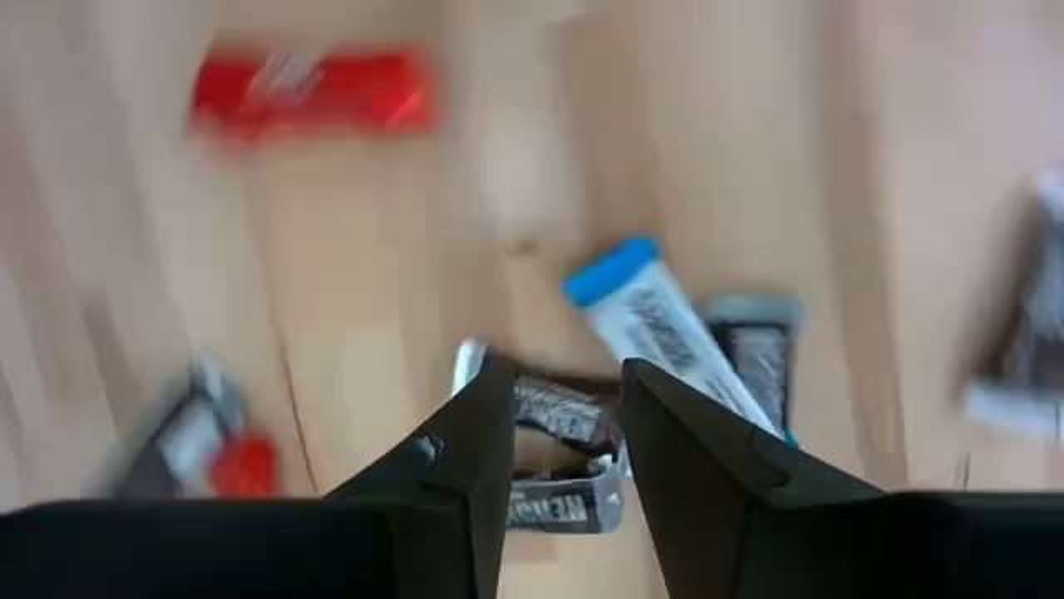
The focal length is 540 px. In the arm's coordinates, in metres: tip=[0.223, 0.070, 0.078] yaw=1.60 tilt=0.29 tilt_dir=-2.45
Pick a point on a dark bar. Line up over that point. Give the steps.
Dark bar: at (557, 413)
Where the gripper would land: (599, 324)
Offset right in the picture ≈ -0.014 m
Offset up in the picture ≈ -0.033 m
Picture right, in the arm's axes = (cos(yaw), sin(yaw)) = (cos(1.60), sin(1.60)) = (-0.029, 1.000)
Picture up, in the arm's axes = (-sin(yaw), cos(yaw)) = (-1.000, -0.029)
Move = offset right × picture right + offset up × picture up = -0.014 × (-0.029, 1.000) + (-0.033) × (-1.000, -0.029) = (0.033, -0.013) m
Target = tip + move = (0.223, 0.070) + (0.033, -0.013) = (0.256, 0.057) m
Length of the move = √(0.033² + (-0.013)²) = 0.035 m
Lined up already (within 0.02 m)? 0.035 ≥ 0.02, so no
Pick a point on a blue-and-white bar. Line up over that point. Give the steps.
Blue-and-white bar: at (665, 333)
Where the gripper would land: (599, 324)
Offset right in the picture ≈ 0.022 m
Offset up in the picture ≈ -0.003 m
Picture right, in the arm's axes = (cos(yaw), sin(yaw)) = (cos(1.60), sin(1.60)) = (-0.029, 1.000)
Picture up, in the arm's axes = (-sin(yaw), cos(yaw)) = (-1.000, -0.029)
Move = offset right × picture right + offset up × picture up = 0.022 × (-0.029, 1.000) + (-0.003) × (-1.000, -0.029) = (0.002, 0.022) m
Target = tip + move = (0.223, 0.070) + (0.002, 0.022) = (0.225, 0.092) m
Length of the move = √(0.002² + 0.022²) = 0.022 m
Lined up already (within 0.02 m)? 0.022 ≥ 0.02, so no
